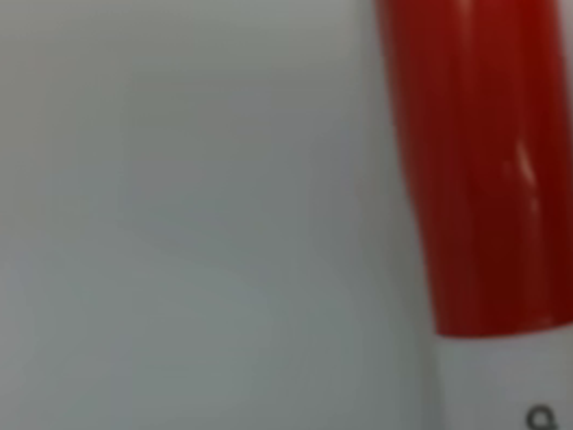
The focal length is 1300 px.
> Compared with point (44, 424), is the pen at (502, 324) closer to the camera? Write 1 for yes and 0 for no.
1
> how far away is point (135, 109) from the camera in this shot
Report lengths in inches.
Roughly 5.5 inches
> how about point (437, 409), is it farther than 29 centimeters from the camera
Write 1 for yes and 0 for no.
0
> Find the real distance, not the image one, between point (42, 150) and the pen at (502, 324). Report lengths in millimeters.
Roughly 55 millimeters
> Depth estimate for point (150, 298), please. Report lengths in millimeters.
Roughly 140 millimeters
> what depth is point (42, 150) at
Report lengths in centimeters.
Roughly 14.2 centimeters
